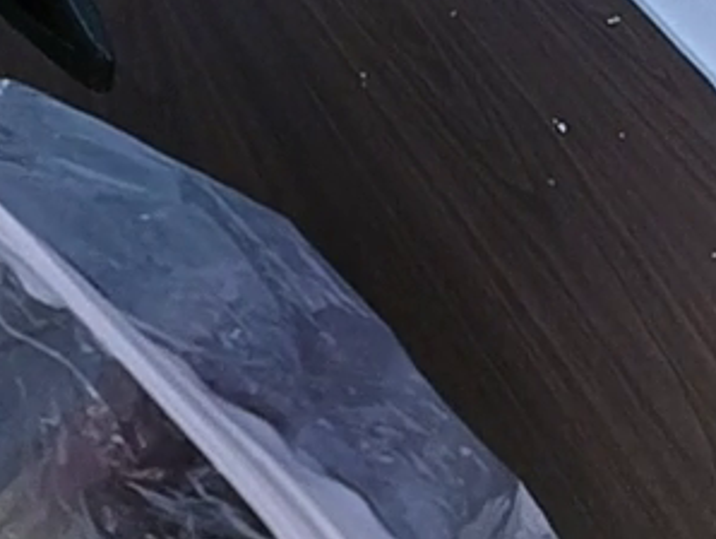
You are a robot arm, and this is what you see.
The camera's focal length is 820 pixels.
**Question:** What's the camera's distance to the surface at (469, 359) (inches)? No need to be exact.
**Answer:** 17 in

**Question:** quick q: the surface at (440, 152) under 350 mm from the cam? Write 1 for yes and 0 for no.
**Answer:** 0

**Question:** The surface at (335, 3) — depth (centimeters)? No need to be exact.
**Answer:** 57 cm

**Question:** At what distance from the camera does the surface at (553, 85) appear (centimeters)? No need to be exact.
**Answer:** 57 cm

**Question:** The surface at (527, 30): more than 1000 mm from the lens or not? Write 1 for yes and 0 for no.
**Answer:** 0

